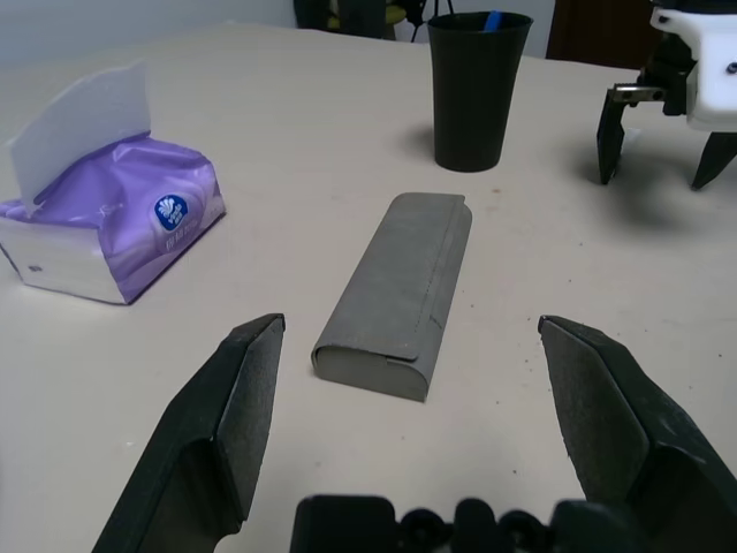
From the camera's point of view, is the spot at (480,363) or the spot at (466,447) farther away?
The spot at (480,363).
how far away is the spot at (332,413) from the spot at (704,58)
26.8 cm.
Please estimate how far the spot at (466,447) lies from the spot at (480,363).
4.9 cm.
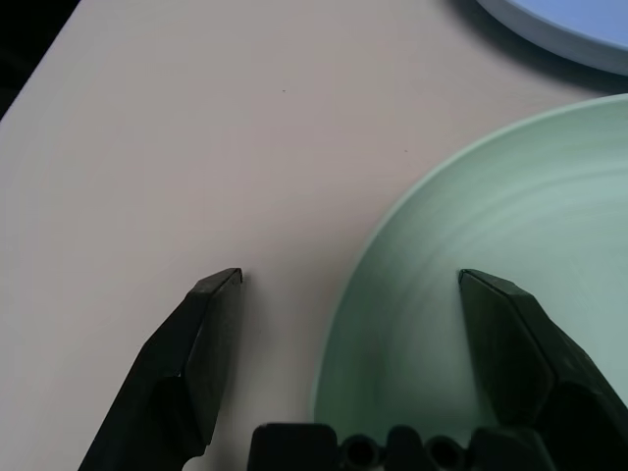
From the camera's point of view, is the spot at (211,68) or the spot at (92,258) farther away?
The spot at (211,68).
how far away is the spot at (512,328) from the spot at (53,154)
18.5 cm.
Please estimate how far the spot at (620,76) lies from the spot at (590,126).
3.6 cm.
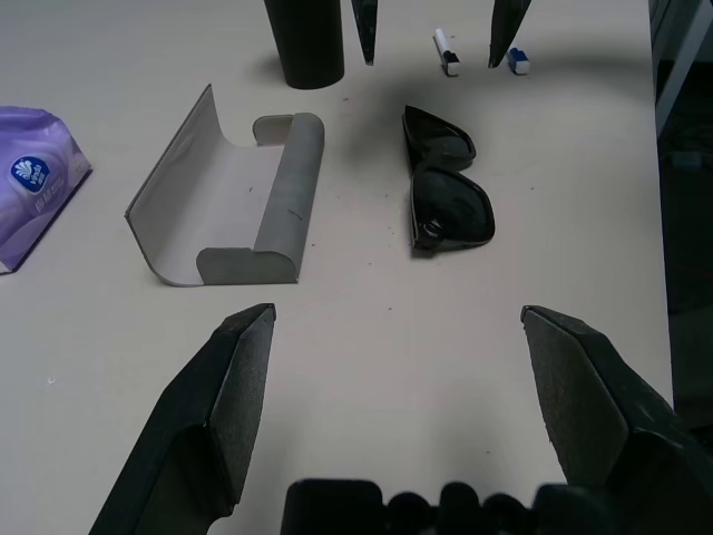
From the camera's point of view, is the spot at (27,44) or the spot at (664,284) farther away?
The spot at (27,44).
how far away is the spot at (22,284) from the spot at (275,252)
16.8 cm.
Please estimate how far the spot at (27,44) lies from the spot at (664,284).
80.0 cm.
